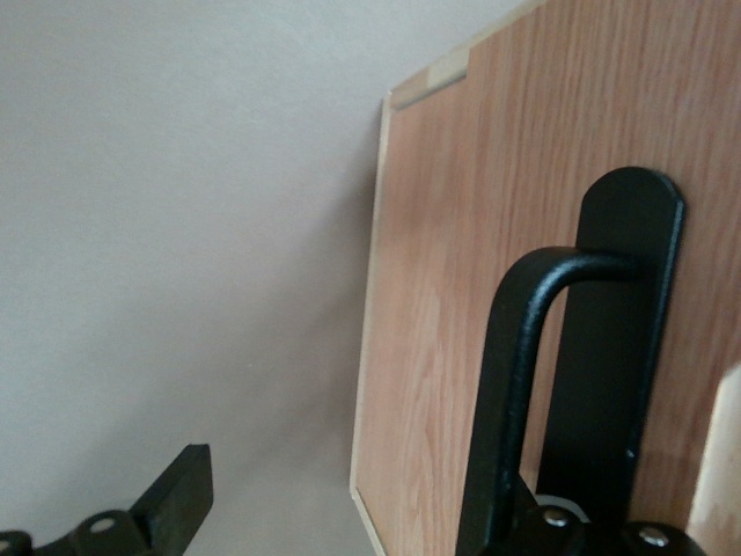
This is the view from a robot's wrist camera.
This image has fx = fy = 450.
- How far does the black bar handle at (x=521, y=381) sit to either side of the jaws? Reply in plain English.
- With respect to the gripper tips, the lateral displacement of the black bar handle at (x=521, y=381) is 0.044m to the right.
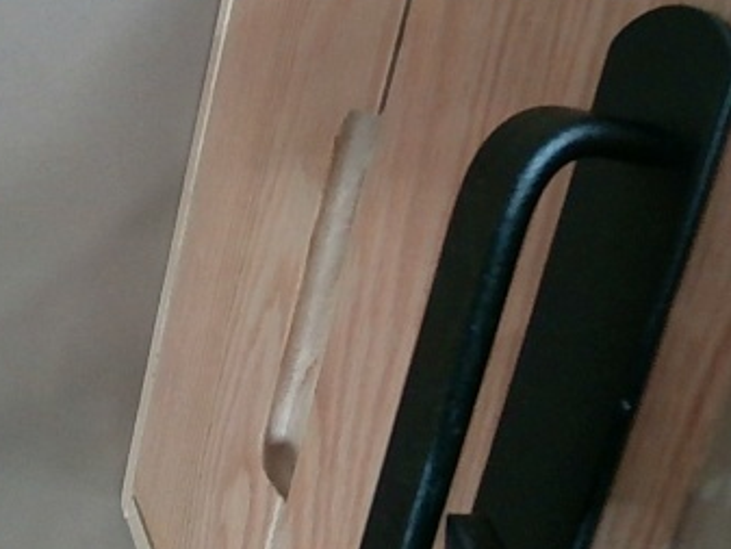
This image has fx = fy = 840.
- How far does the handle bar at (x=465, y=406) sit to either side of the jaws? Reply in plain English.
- With respect to the gripper tips, the lateral displacement of the handle bar at (x=465, y=406) is 0.044m to the right.
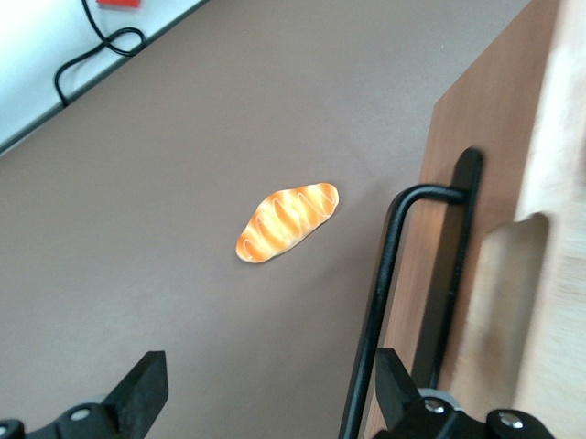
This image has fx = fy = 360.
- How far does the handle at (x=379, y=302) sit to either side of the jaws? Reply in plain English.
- With respect to the gripper tips, the lateral displacement of the handle at (x=379, y=302) is 0.055m to the right.
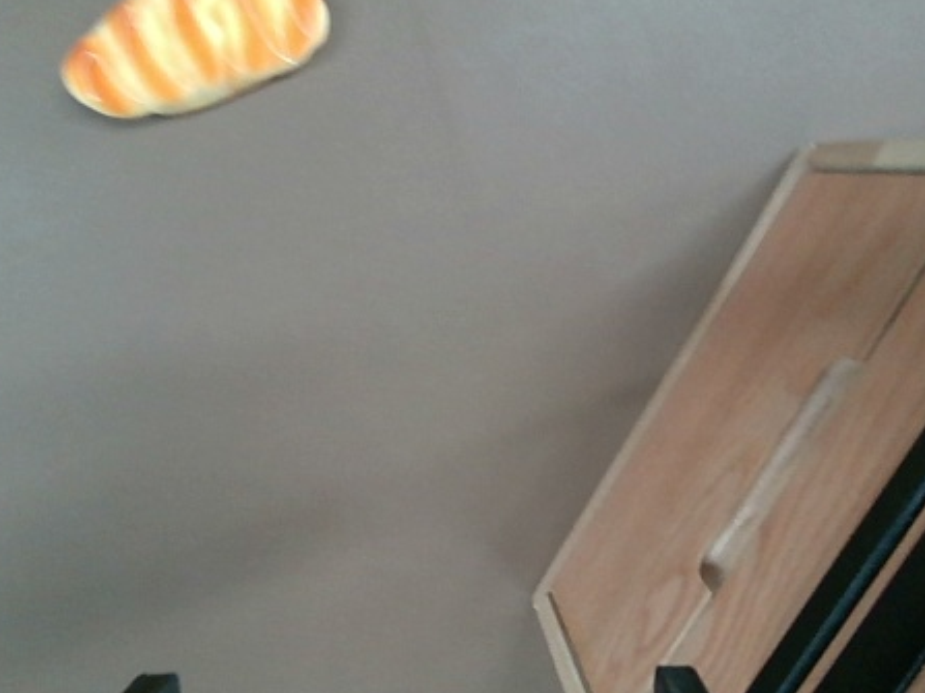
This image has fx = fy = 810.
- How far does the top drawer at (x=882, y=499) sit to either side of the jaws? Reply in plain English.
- With respect to the gripper tips, the lateral displacement of the top drawer at (x=882, y=499) is 0.143m to the right.
